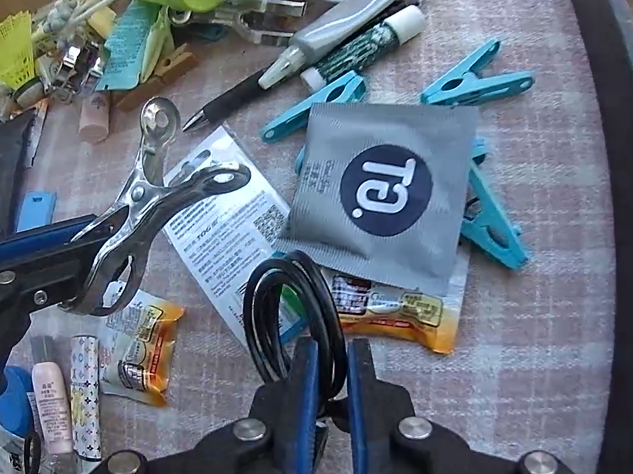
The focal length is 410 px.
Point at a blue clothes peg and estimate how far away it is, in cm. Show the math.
Pixel: (343, 91)
Edges: (260, 133), (365, 80)
Size in the image = sqrt((365 - 260)^2 + (133 - 80)^2) = 118 px
Real size ≈ 5.4 cm
Depth = focal length * real size / size in the image = 410 * 5.4 / 118 = 18.8 cm
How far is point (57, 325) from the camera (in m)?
0.205
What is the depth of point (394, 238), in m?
0.154
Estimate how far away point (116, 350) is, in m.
0.183
